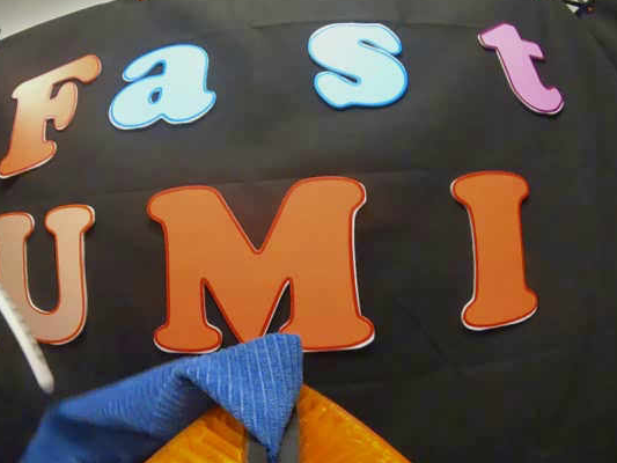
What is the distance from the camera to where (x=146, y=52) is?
686mm

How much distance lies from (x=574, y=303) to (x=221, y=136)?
2.480 feet

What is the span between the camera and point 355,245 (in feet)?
1.93

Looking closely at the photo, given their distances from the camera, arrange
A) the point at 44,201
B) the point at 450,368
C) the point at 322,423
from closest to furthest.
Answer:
the point at 322,423 < the point at 450,368 < the point at 44,201

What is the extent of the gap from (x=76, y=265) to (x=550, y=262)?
2.923ft

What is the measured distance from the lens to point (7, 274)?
0.62m

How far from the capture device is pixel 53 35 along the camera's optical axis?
2.375 ft

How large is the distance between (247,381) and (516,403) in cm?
65.9

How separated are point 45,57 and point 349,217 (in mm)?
924

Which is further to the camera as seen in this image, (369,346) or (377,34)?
(377,34)

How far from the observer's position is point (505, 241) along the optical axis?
1.900 feet

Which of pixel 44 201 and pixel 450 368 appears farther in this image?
pixel 44 201

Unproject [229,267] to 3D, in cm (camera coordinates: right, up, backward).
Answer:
(-12.8, -6.8, -59.4)

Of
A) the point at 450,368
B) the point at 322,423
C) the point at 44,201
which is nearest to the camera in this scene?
the point at 322,423

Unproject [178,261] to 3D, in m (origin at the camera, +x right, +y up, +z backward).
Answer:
(-0.220, -0.058, -0.602)

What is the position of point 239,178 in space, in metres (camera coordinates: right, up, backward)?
(-0.117, 0.102, -0.618)

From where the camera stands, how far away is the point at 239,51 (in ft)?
2.20

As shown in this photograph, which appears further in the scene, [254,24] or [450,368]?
[254,24]

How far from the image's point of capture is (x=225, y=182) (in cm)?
61.9

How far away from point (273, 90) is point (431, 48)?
1.157ft

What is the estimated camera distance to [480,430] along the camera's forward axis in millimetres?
531

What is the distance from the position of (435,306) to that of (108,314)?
579 millimetres

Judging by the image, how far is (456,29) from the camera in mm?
672
